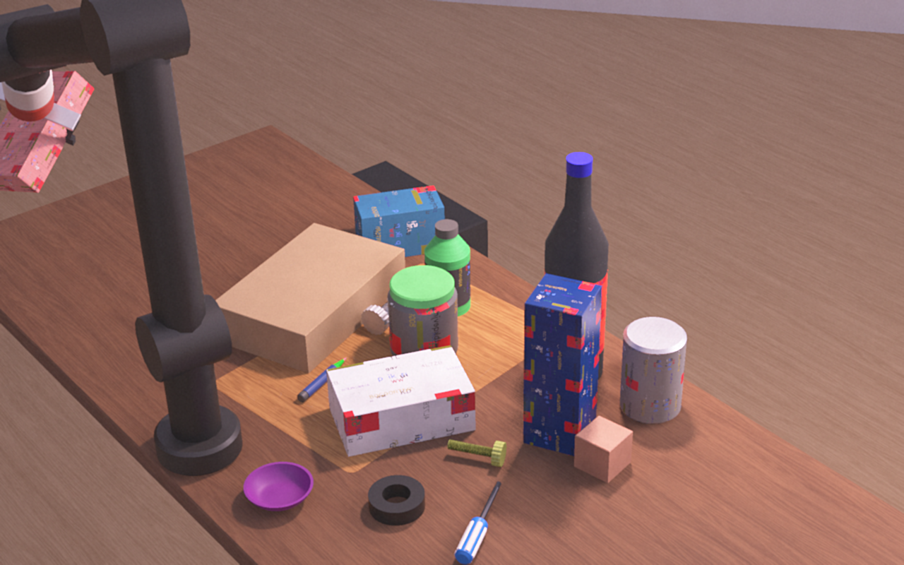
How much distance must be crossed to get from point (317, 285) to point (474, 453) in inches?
14.03

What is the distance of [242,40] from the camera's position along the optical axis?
16.615 ft

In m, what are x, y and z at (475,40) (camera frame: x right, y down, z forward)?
(0.083, -0.850, 5.023)

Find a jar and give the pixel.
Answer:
[422, 310]

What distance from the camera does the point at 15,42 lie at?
1620 mm

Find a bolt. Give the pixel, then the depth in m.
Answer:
[482, 450], 1.650 m

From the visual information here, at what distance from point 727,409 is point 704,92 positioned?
9.982ft

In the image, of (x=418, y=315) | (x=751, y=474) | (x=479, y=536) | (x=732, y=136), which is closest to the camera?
(x=479, y=536)

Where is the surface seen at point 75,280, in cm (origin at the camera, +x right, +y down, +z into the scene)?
(-52.9, -0.3, 200.9)

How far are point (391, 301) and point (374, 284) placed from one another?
119 millimetres

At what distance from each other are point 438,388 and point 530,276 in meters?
2.06

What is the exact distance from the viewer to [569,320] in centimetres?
156.6

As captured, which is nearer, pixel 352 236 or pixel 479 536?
pixel 479 536

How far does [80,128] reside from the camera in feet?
14.77

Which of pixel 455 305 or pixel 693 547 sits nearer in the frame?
pixel 693 547

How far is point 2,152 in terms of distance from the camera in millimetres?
1892

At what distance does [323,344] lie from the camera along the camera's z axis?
1.82 m

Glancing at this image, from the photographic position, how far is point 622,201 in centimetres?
404.7

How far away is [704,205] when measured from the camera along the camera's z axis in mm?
4018
